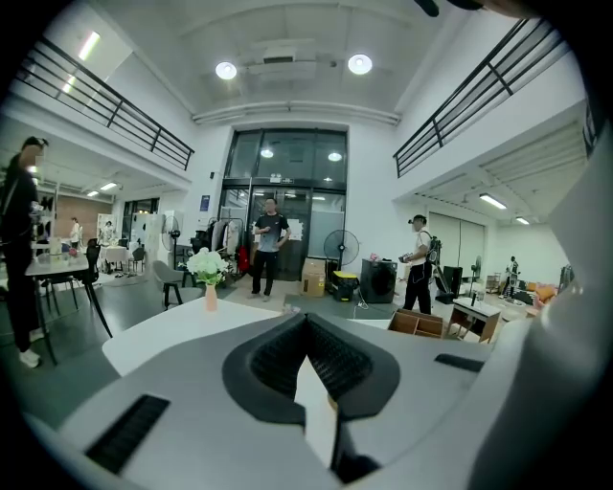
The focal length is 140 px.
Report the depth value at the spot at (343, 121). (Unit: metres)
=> 3.65
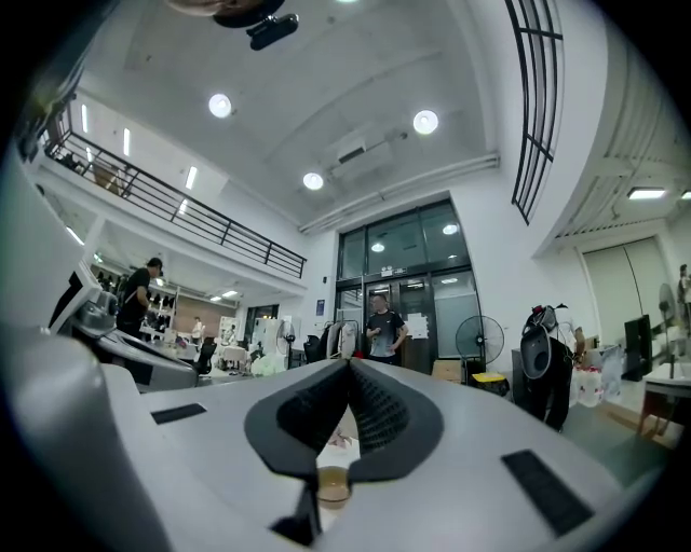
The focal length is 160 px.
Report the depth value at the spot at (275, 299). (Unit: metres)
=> 6.49
